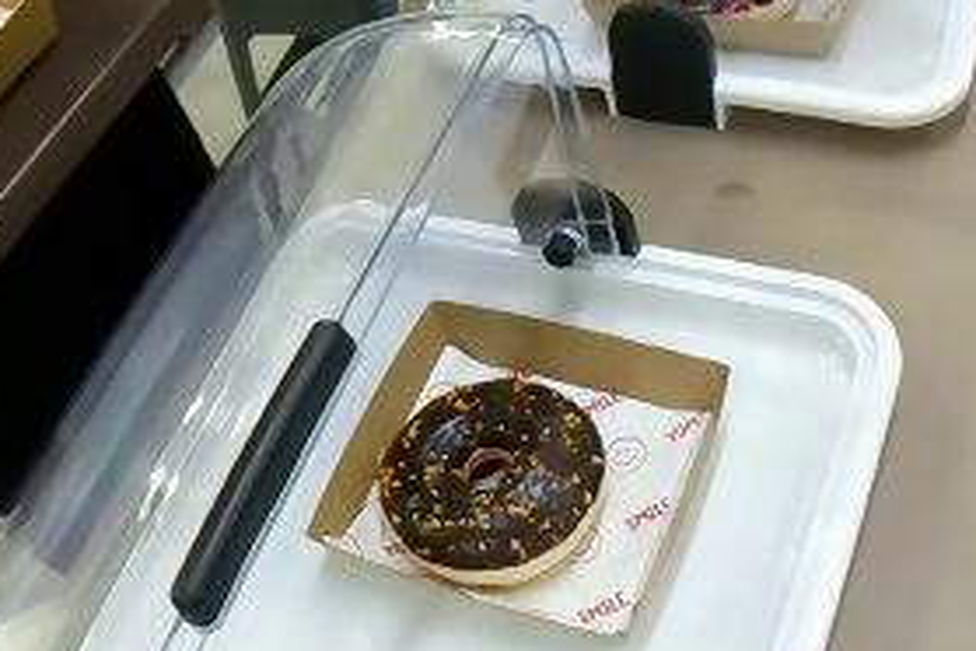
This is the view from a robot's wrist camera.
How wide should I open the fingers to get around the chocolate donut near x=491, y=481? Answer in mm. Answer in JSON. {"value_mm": 92}
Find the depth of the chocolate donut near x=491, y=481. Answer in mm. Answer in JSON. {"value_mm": 513}
